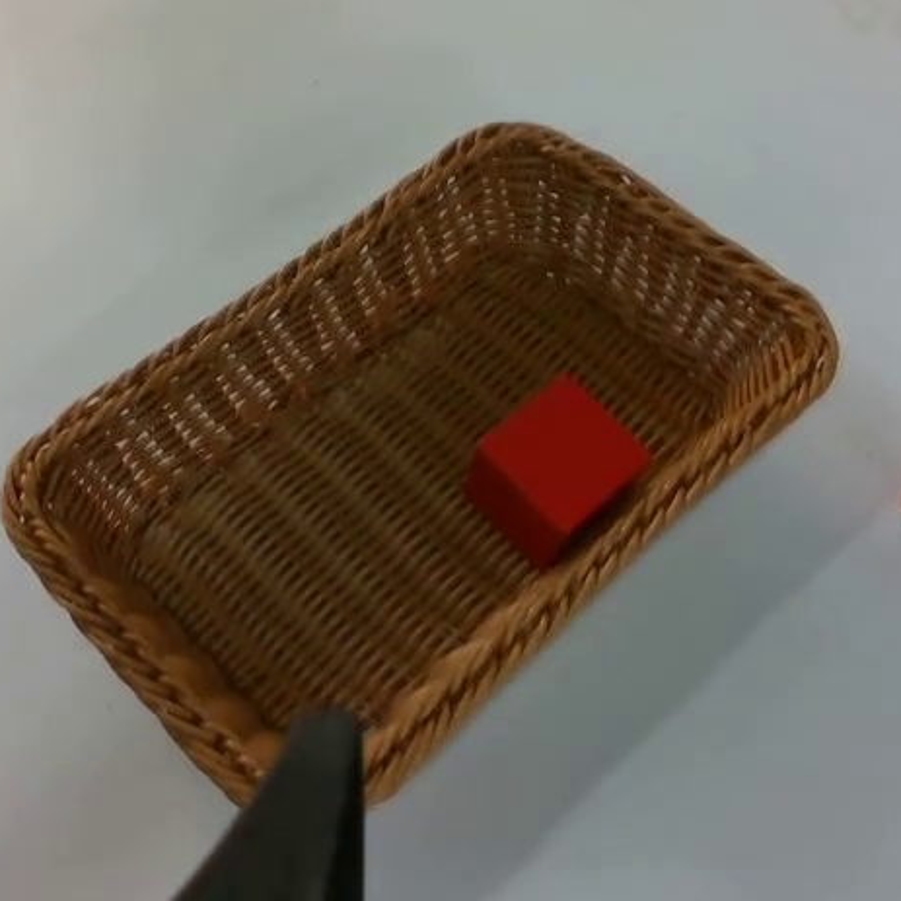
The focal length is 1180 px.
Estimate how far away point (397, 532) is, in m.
0.48
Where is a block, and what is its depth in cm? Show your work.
Location: (559, 458)
Endpoints: (493, 524), (606, 411)
Size in pixels = √((606 − 493)² + (524 − 411)²) = 160 px
Physical size ≈ 6.3 cm
Depth = focal length × physical size / size in pixels = 1180 × 6.3 / 160 = 46.5 cm
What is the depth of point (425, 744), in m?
0.39
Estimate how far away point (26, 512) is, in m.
0.43
